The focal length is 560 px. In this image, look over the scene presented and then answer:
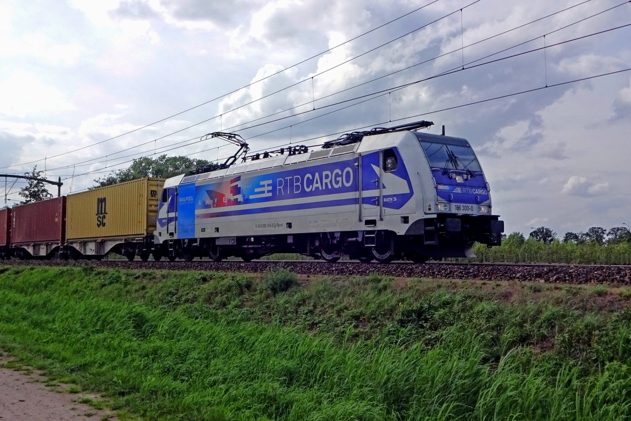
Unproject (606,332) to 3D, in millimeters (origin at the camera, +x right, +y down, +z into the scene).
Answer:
(3475, 1462, 6648)

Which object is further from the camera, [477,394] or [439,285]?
[439,285]

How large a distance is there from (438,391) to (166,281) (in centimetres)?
948

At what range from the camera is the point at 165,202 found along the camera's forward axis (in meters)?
22.4

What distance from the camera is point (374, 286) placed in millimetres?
9992

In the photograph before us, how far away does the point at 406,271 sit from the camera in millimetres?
11812

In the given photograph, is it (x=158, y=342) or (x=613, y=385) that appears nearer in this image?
(x=613, y=385)

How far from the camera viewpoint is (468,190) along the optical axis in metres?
13.8

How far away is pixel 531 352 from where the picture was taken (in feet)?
22.8

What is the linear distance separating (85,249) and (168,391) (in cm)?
2251

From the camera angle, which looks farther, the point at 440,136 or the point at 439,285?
the point at 440,136

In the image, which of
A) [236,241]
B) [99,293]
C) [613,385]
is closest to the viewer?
[613,385]

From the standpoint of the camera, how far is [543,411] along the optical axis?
6.09 metres

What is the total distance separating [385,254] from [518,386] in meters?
8.21

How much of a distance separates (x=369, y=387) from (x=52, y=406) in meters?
3.73

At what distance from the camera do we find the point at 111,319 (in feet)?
36.2

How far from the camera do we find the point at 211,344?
29.3 ft

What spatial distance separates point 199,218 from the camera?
20.6m

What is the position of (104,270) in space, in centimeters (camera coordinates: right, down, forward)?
(-673, 191, 1775)

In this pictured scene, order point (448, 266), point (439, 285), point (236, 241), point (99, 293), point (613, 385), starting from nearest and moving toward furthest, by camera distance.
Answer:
point (613, 385), point (439, 285), point (448, 266), point (99, 293), point (236, 241)

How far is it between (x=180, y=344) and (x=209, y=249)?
12061 mm

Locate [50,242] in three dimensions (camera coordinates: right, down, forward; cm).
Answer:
(-1420, 170, 2975)

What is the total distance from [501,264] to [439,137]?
11.6 feet
